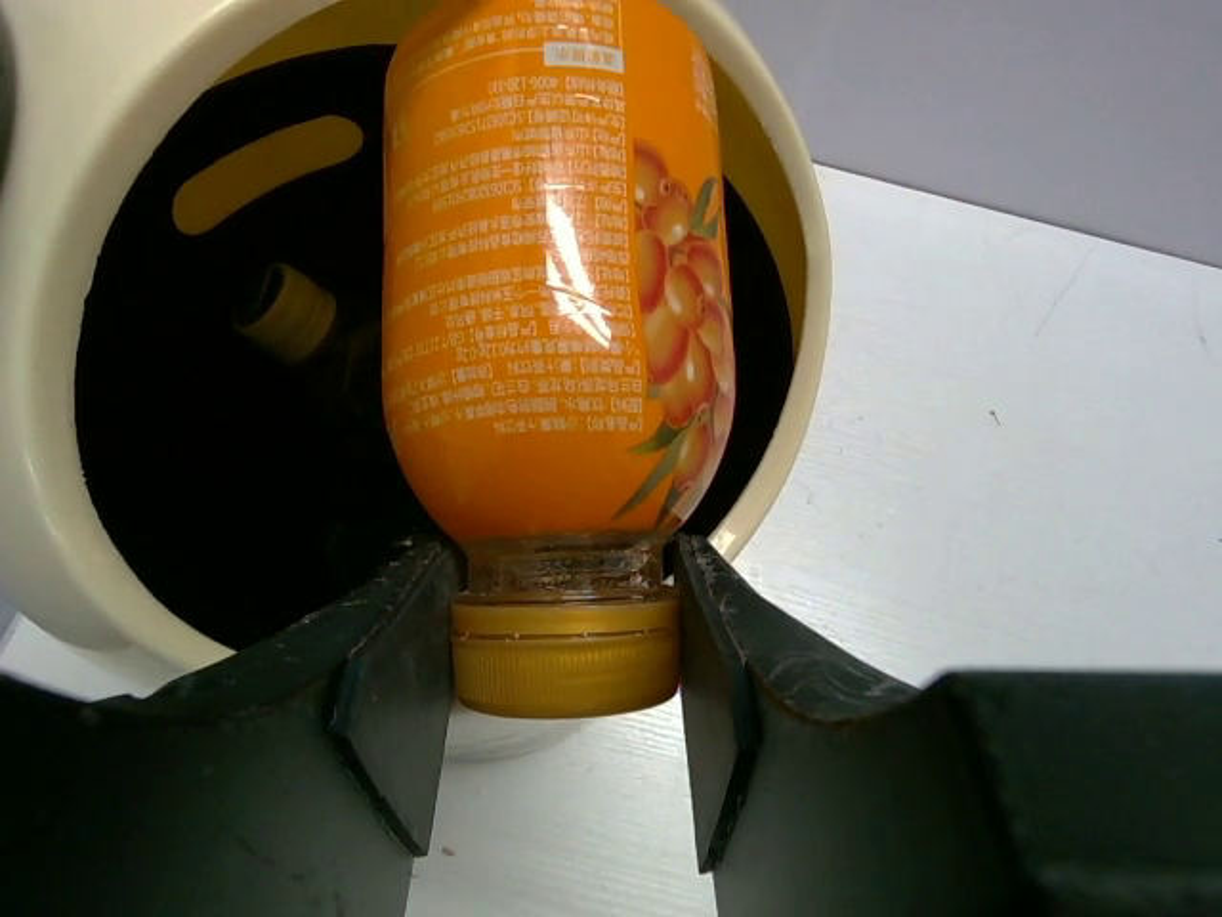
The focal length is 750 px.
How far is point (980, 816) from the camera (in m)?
0.035
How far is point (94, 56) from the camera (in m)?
0.108
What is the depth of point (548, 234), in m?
0.122
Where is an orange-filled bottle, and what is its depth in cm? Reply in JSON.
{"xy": [558, 342], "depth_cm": 12.0}
